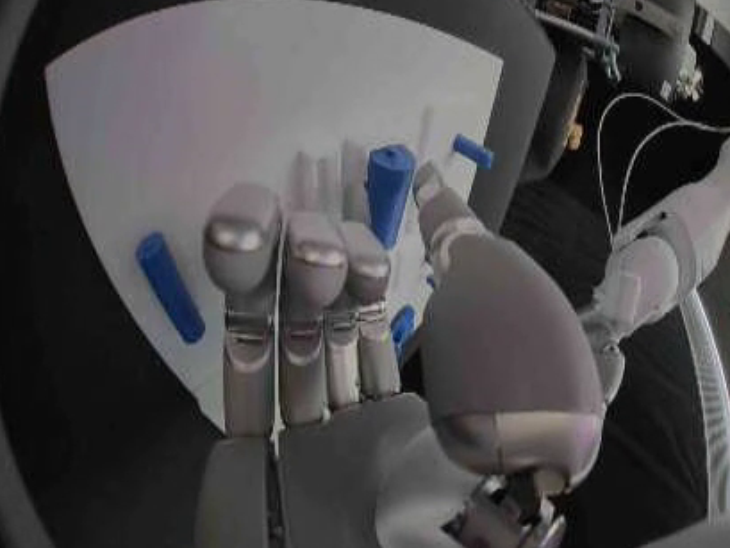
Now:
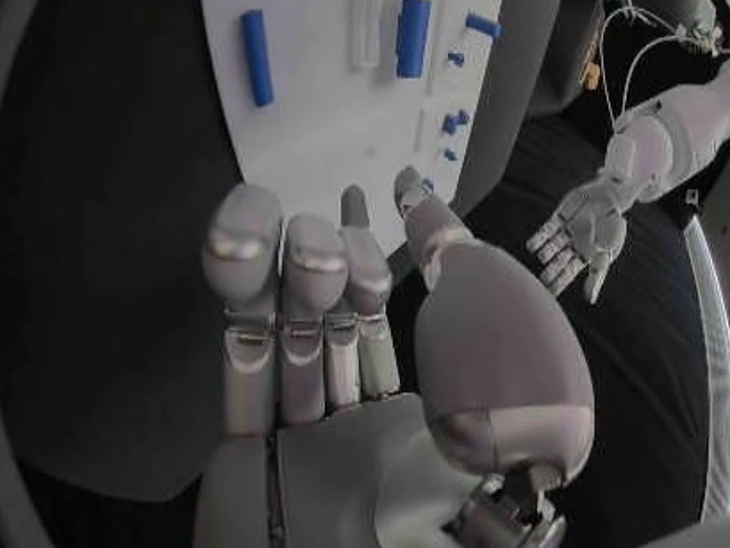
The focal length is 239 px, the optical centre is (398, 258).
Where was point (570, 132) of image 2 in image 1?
[554, 193]
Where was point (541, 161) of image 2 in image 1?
[527, 227]
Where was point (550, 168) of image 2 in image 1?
[536, 234]
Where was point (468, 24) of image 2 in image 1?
[454, 148]
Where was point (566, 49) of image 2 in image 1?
[551, 116]
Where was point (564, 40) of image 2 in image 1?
[549, 108]
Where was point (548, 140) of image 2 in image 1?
[534, 203]
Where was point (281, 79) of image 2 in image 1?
[212, 296]
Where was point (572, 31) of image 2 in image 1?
[556, 98]
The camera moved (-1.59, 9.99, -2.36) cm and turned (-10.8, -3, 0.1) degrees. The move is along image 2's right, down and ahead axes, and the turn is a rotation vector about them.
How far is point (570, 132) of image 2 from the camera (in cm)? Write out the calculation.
In image 1: (554, 193)
Lens distortion: too large to triangulate
Estimated depth ≈ 220.0 cm
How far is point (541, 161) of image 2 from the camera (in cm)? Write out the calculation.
In image 1: (527, 227)
Lens distortion: too large to triangulate
Estimated depth ≈ 169.4 cm
